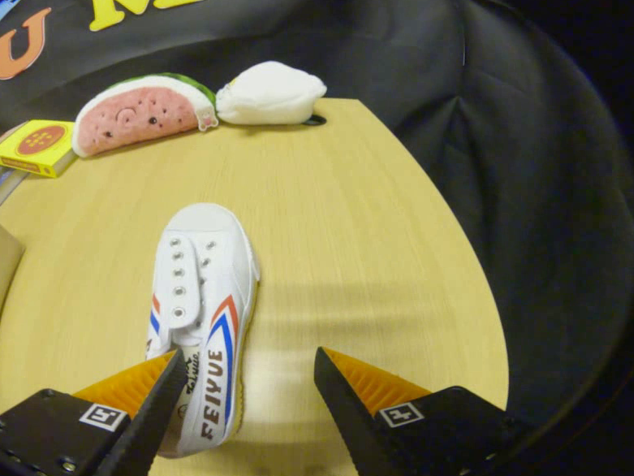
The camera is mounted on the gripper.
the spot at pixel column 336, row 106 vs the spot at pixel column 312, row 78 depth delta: 175 millimetres
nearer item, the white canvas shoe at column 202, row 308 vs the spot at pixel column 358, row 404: The spot at pixel column 358, row 404
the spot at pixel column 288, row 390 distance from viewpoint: 153 millimetres
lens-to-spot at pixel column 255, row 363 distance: 165 millimetres
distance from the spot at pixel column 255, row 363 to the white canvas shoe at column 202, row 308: 61 millimetres
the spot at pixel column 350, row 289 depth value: 216 millimetres
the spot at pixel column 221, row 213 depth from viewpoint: 224 millimetres
